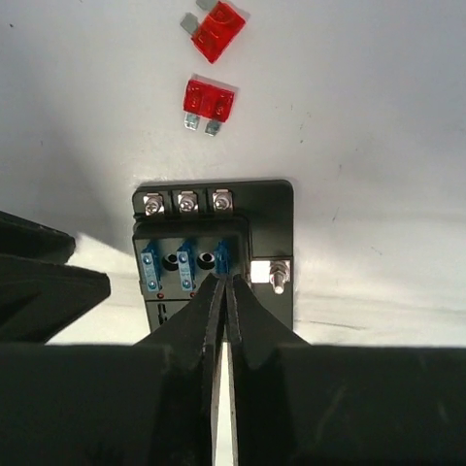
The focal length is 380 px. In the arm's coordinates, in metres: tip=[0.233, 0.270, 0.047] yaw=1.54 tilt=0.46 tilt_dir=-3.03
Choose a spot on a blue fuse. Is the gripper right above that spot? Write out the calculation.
Blue fuse: pixel (184, 252)
Where the gripper would land: (219, 268)
Gap right in the picture ≈ -0.014 m
Gap up in the picture ≈ 0.008 m
Picture right, in the arm's axes = (cos(yaw), sin(yaw)) = (cos(1.54), sin(1.54)) = (0.031, 1.000)
Picture up, in the arm's axes = (-sin(yaw), cos(yaw)) = (-1.000, 0.031)
Move = gap right × picture right + gap up × picture up = -0.014 × (0.031, 1.000) + 0.008 × (-1.000, 0.031) = (-0.008, -0.014) m
Goal = tip + move = (0.233, 0.270) + (-0.008, -0.014) = (0.225, 0.256) m
Distance to move = √((-0.008)² + (-0.014)²) = 0.016 m
Lined up (within 0.02 m)? 0.016 < 0.02, so yes
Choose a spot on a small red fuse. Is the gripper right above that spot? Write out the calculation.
Small red fuse: pixel (223, 23)
Where the gripper would land: (219, 268)
Gap right in the picture ≈ 0.000 m
Gap up in the picture ≈ 0.091 m
Picture right, in the arm's axes = (cos(yaw), sin(yaw)) = (cos(1.54), sin(1.54)) = (0.031, 1.000)
Picture up, in the arm's axes = (-sin(yaw), cos(yaw)) = (-1.000, 0.031)
Move = gap right × picture right + gap up × picture up = 0.000 × (0.031, 1.000) + 0.091 × (-1.000, 0.031) = (-0.091, 0.003) m
Goal = tip + move = (0.233, 0.270) + (-0.091, 0.003) = (0.142, 0.273) m
Distance to move = √((-0.091)² + 0.003²) = 0.091 m
Lined up (within 0.02 m)? 0.091 ≥ 0.02, so no
